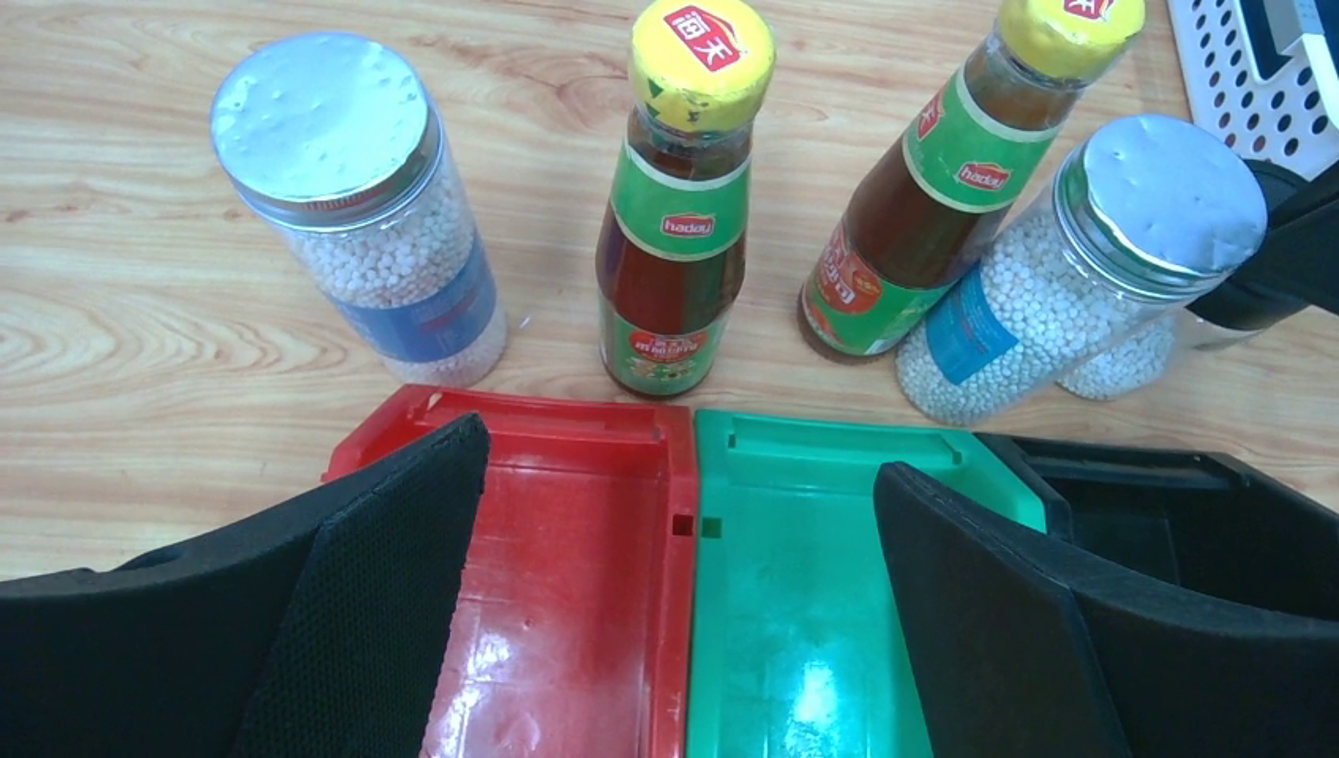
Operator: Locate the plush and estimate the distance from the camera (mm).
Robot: The camera can't see the plush from here.
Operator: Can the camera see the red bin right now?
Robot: yes
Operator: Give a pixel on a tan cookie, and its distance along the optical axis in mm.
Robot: This photo doesn't show any tan cookie.
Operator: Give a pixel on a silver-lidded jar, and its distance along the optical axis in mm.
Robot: (356, 207), 180 mm
